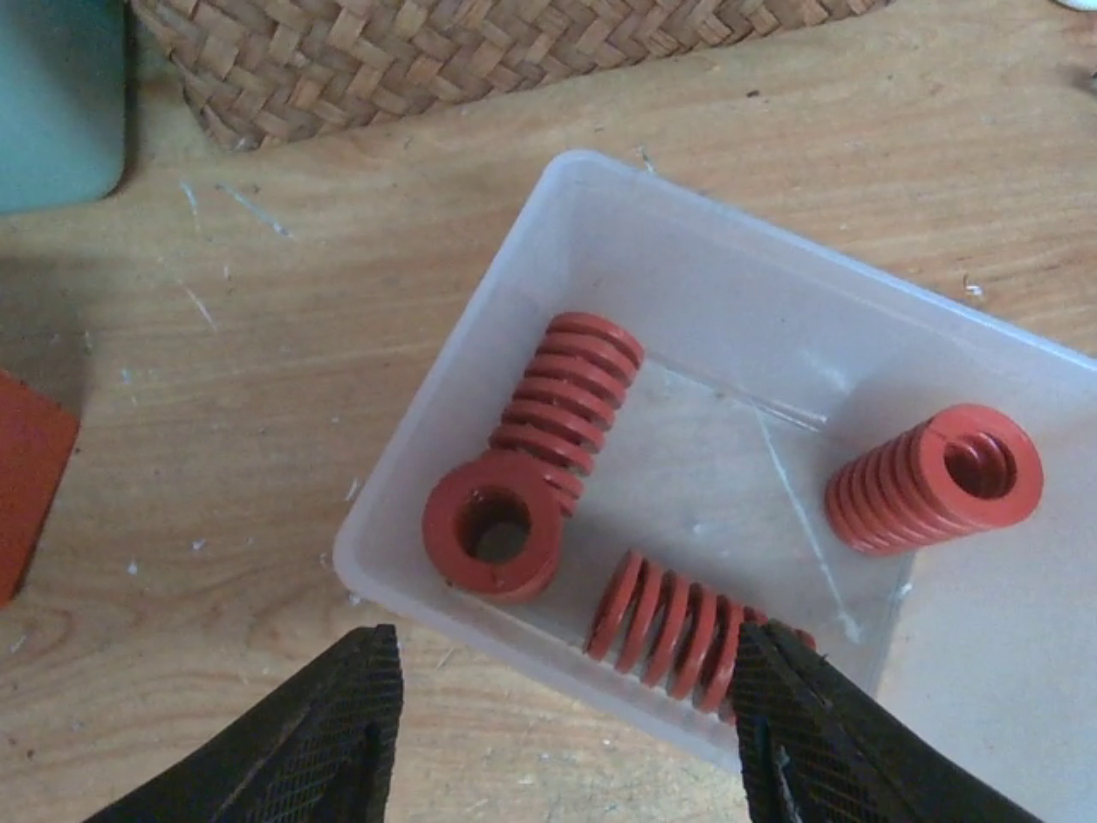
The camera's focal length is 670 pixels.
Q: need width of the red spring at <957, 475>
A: The estimated width of the red spring at <957, 475> is 0.028 m.
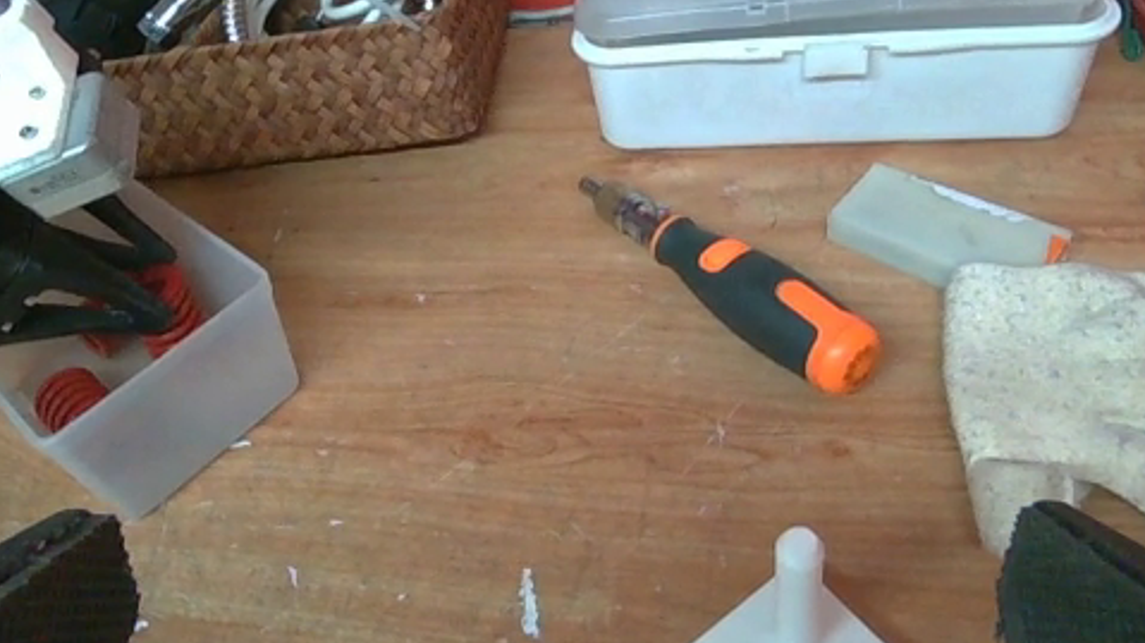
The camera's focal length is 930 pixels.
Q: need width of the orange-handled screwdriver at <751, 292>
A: The estimated width of the orange-handled screwdriver at <751, 292> is 0.033 m.
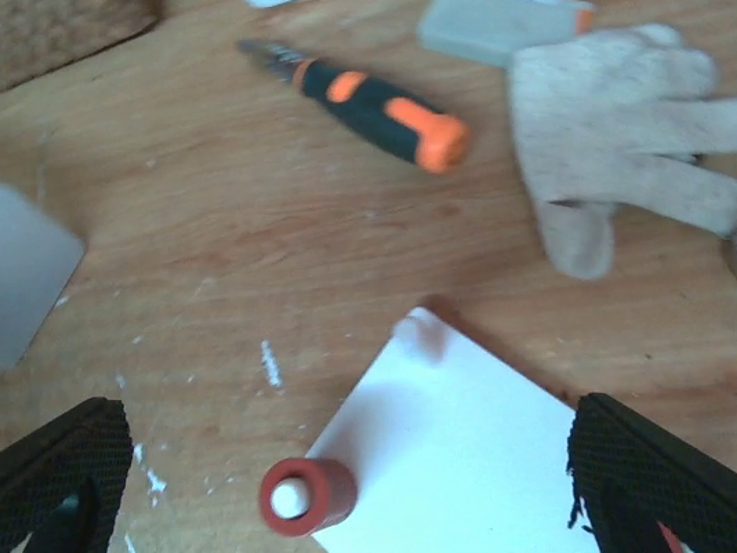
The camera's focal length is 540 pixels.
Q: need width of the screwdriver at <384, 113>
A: The estimated width of the screwdriver at <384, 113> is 0.031 m.
